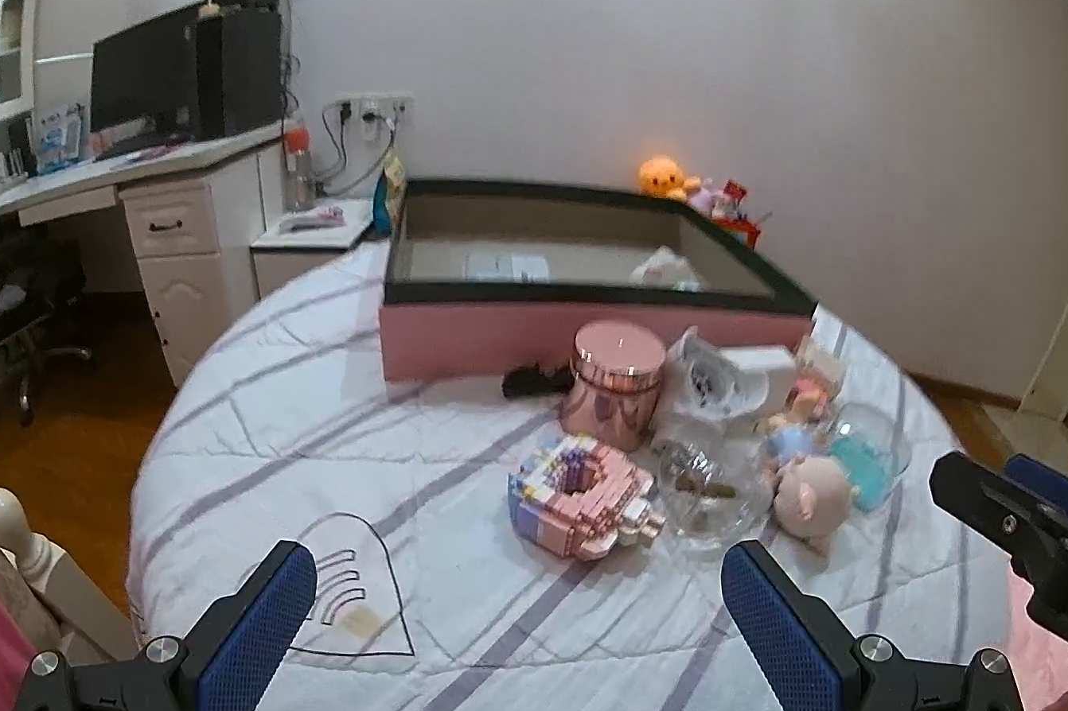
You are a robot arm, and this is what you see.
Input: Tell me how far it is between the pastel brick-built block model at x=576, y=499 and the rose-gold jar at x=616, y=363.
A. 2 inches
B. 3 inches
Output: B
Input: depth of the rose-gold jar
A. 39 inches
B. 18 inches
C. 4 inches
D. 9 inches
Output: D
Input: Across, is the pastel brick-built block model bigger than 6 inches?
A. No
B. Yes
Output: A
